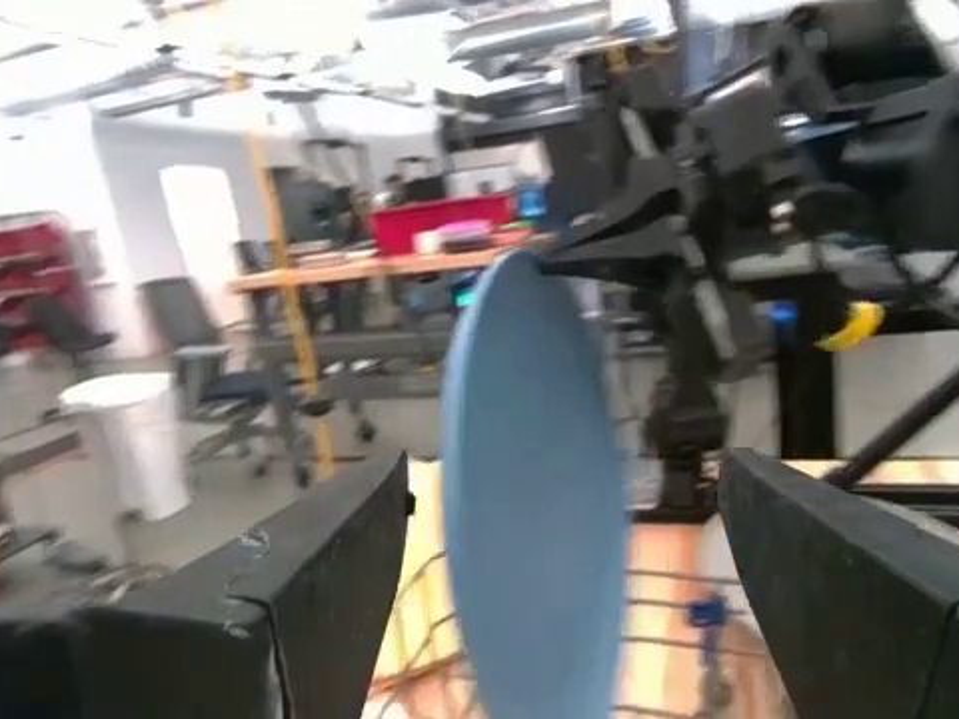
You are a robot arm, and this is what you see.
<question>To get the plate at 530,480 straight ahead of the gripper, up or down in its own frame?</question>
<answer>Down.</answer>
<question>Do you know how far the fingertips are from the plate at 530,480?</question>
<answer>19.7 centimetres.</answer>
